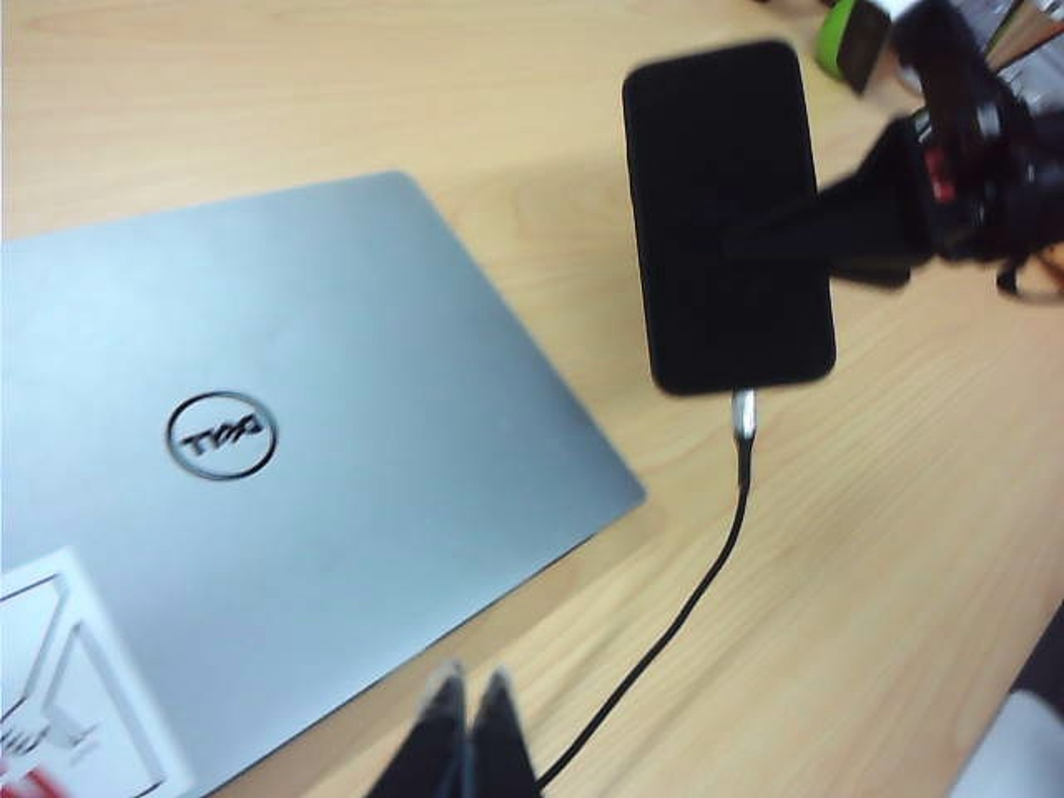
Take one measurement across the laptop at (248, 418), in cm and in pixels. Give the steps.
Physical size ≈ 22.4 cm
Edge pixels: (117, 223), (410, 658)
Apparent size = √((410 - 117)² + (658 - 223)²) = 524 px
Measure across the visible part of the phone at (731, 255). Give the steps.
Physical size ≈ 15.2 cm
Edge pixels: (709, 54), (747, 388)
Apparent size = √((747 - 709)² + (388 - 54)²) = 336 px
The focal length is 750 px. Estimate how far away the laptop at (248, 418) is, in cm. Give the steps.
Depth = focal length · physical size / apparent size = 750 · 22.4 / 524 = 32.1 cm
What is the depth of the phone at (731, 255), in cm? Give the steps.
Depth = focal length · physical size / apparent size = 750 · 15.2 / 336 = 33.9 cm
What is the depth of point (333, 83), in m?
0.470
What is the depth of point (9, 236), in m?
0.330
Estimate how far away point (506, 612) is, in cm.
33.1
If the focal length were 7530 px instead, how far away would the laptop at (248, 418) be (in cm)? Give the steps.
Depth = focal length · physical size / apparent size = 7530 · 22.4 / 524 = 321.9 cm
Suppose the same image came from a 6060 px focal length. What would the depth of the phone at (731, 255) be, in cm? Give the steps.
Depth = focal length · physical size / apparent size = 6060 · 15.2 / 336 = 274.1 cm
